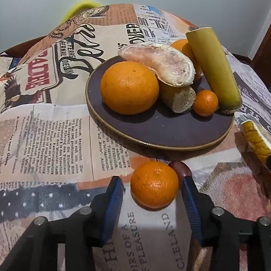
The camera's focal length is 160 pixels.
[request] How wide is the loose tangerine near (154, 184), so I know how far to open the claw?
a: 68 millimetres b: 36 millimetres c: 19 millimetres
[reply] b
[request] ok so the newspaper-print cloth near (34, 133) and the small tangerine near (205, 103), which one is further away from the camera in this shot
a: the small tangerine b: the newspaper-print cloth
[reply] a
